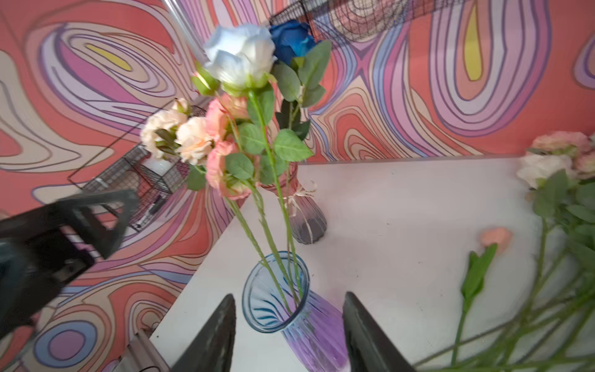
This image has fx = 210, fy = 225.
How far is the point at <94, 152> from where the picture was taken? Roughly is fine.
55 cm.
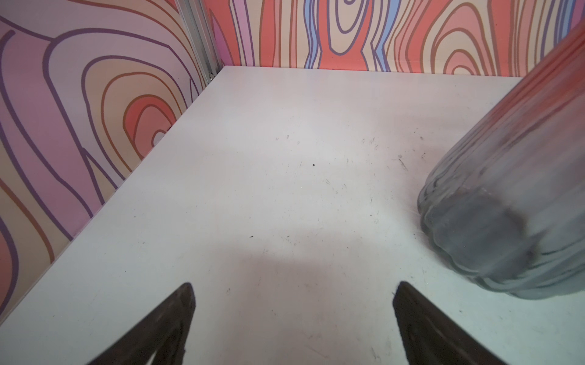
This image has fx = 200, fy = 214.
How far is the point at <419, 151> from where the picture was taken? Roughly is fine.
24 cm.
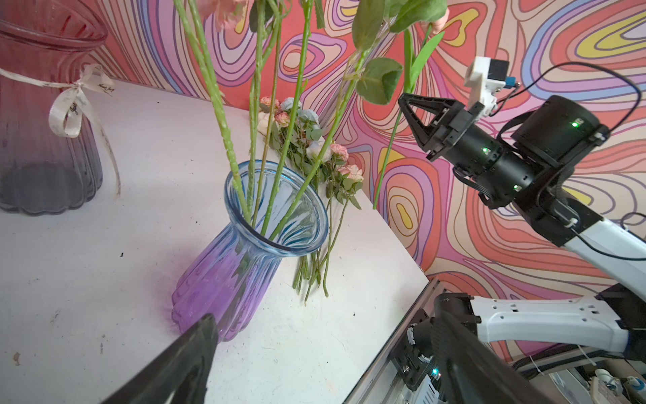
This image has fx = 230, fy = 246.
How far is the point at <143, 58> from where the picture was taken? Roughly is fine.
51 cm.
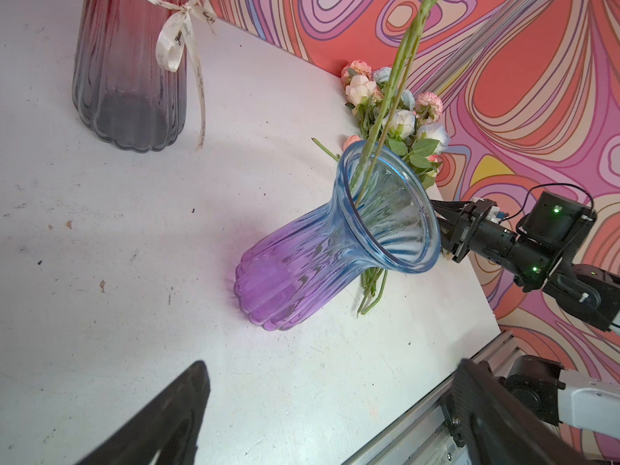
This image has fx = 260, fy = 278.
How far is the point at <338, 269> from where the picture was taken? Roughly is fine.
22 cm.
